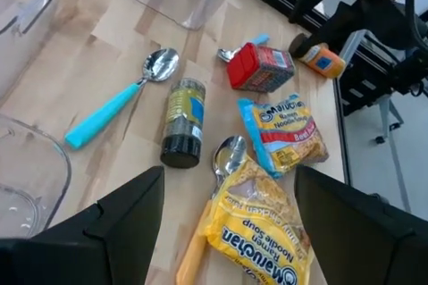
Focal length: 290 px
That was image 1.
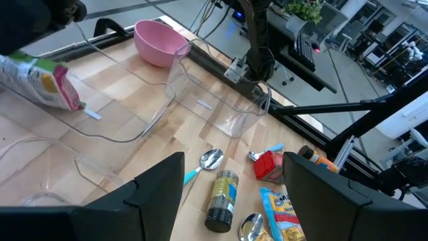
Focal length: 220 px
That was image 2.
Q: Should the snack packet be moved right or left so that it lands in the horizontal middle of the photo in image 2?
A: right
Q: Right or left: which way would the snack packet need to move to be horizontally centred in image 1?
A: left
